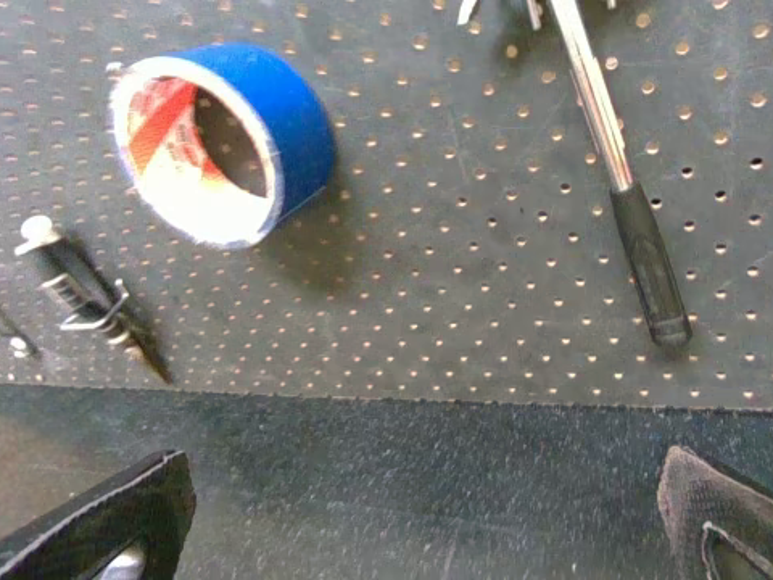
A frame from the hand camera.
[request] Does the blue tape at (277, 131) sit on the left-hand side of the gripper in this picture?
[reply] Yes
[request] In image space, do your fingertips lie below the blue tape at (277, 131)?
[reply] Yes
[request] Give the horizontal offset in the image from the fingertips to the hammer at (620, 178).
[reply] Right by 81mm
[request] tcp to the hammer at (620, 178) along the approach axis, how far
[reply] About 153mm
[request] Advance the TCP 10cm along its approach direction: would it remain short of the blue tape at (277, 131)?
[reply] Yes
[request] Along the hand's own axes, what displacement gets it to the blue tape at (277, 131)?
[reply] Left by 69mm, up by 28mm, forward by 163mm
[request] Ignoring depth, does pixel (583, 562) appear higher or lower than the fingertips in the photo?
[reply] Lower
